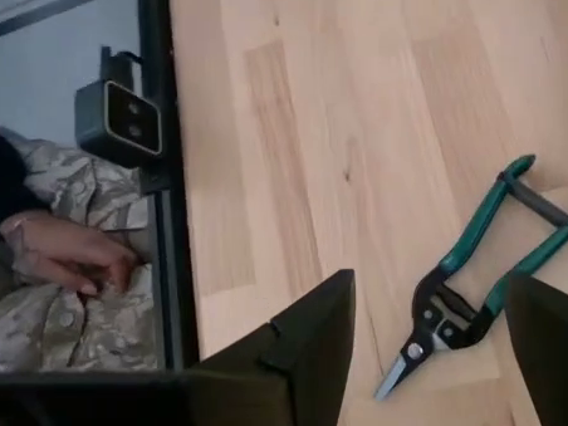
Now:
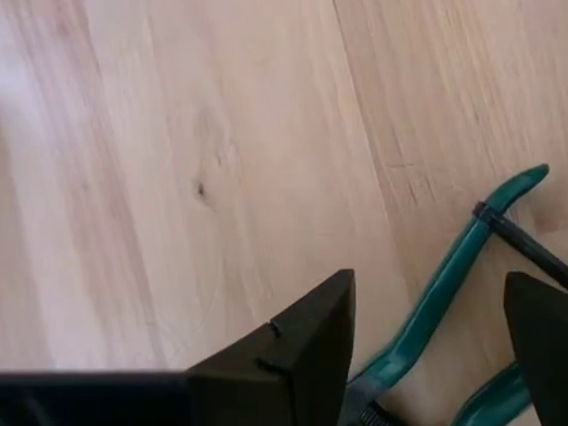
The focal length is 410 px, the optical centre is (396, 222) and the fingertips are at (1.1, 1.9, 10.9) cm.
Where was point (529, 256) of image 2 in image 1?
[528, 201]
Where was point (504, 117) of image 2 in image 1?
[512, 132]
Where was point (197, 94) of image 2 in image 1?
[347, 129]
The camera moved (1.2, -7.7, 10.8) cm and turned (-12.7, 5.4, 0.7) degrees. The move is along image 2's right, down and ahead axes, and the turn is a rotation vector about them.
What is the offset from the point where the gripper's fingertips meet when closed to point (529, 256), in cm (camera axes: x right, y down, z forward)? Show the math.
In image 1: (528, 201)
Lens distortion: small
Without the rotation = (528, 201) rotated by (12.7, -5.4, -0.7) degrees = (490, 108)
Parallax in y = 108 - 256 = -148 px
Pixels from centre = 108 - 222 = -114 px
Depth = (focal length * move down - pixels from centre * move ahead) / parallax = (410 * (-7.7) - (-114) * 10.8) / (-148) = (-3157 - (-1231.2)) / (-148) = -1925.8 / (-148) = 13.0 cm
Right of the camera = (x - centre x) * depth / focal length = (529 - 396) * 13.0 / 410 = 4.2 cm
Down from the camera = (y - centre y) * depth / focal length = (256 - 222) * 13.0 / 410 = 1.1 cm
Offset = (right, down, depth) - fingertips = (4.2, 1.1, 13.0) - (1.1, 1.9, 10.9) = (3.1, -0.8, 2.1) cm
Between the fingers? no
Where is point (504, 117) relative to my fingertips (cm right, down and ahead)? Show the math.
In image 1: (512, 132)
Lens distortion: small
Without the rotation = (512, 132) rotated by (12.7, -5.4, -0.7) degrees = (477, 32)
Parallax in y = 32 - 117 = -85 px
Pixels from centre = 32 - 222 = -190 px
Depth = (focal length * move down - pixels from centre * move ahead) / parallax = (410 * (-7.7) - (-190) * 10.8) / (-85) = (-3157 - (-2052)) / (-85) = -1105 / (-85) = 13.0 cm
Right of the camera = (x - centre x) * depth / focal length = (504 - 396) * 13.0 / 410 = 3.4 cm
Down from the camera = (y - centre y) * depth / focal length = (117 - 222) * 13.0 / 410 = -3.3 cm
Offset = (right, down, depth) - fingertips = (3.4, -3.3, 13.0) - (1.1, 1.9, 10.9) = (2.3, -5.2, 2.1) cm
Between the fingers? no
